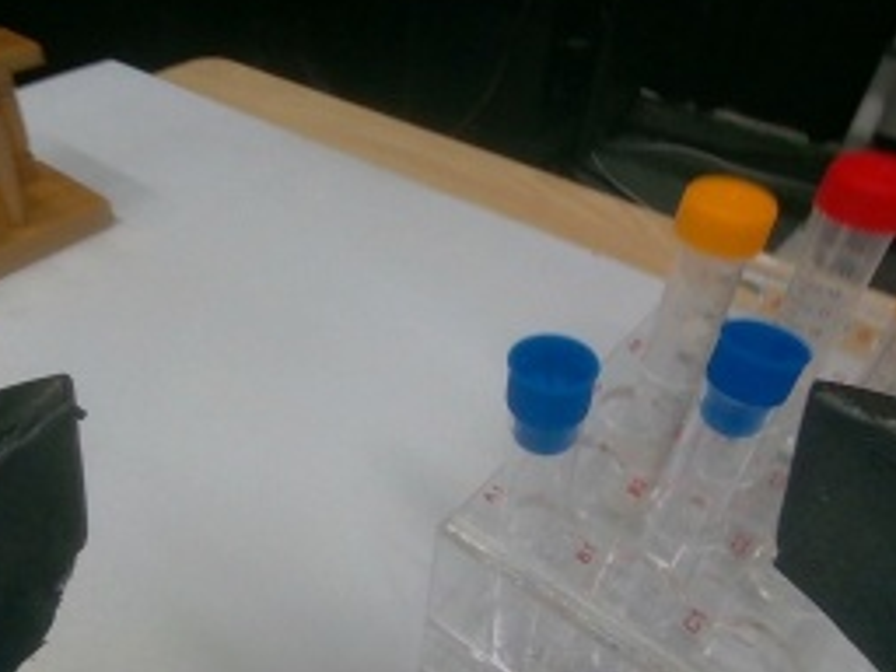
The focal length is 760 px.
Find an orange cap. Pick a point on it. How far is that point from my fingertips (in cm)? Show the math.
Where the fingertips would meet: at (412, 411), depth ≈ 11.2 cm
Orange cap: at (726, 208), depth ≈ 17.3 cm
Forward = object depth − fingertip depth = 17.3 − 11.2 = 6.1 cm
Right of the fingertips ≈ 7.7 cm
Down from the fingertips ≈ -4.3 cm
Straight-line distance = √(forward² + right² + down²) = √(6.1² + 7.7² + (-4.3)²) = 10.7 cm
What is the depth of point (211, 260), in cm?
37.0
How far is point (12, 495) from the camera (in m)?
0.070
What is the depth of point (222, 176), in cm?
43.6
